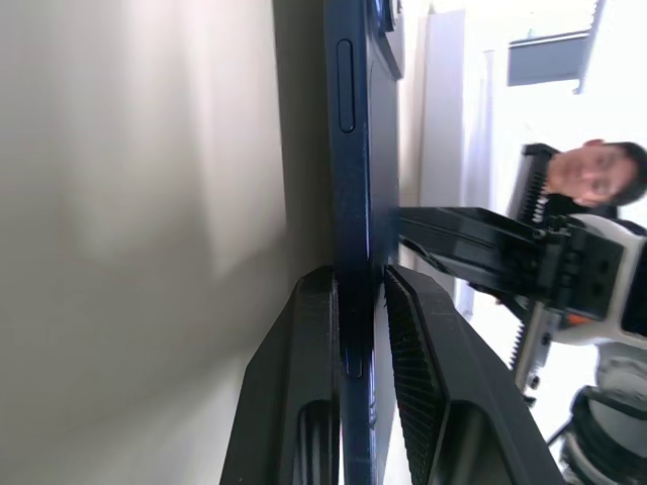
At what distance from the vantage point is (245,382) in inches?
2.57

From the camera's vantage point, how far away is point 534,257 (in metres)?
0.169

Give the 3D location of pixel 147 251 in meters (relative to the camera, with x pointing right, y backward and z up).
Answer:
(-0.029, -0.063, -0.001)

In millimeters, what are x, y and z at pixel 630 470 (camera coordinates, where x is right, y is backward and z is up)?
(192, -248, -143)

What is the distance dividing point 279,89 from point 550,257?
0.130 m

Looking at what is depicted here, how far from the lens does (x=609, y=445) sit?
0.824 feet

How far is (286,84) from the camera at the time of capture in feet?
0.289

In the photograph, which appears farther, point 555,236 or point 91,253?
point 555,236

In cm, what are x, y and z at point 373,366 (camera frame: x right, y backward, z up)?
(1.1, -9.2, -2.8)

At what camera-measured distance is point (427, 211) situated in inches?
6.10

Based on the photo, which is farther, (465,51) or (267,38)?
(465,51)

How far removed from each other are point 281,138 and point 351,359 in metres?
0.053

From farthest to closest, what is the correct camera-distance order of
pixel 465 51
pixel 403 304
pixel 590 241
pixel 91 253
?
pixel 465 51 → pixel 590 241 → pixel 403 304 → pixel 91 253

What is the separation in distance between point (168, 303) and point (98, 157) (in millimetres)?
26

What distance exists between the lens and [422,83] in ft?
0.710

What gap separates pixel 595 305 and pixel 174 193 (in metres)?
0.160

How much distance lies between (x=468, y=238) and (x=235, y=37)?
0.120 m

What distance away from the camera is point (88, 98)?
55 mm

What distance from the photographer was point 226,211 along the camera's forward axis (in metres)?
0.076

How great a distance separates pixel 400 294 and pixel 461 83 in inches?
6.84

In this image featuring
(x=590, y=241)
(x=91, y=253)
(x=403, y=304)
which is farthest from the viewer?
(x=590, y=241)

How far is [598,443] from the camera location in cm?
25.5

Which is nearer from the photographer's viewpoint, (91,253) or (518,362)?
(91,253)
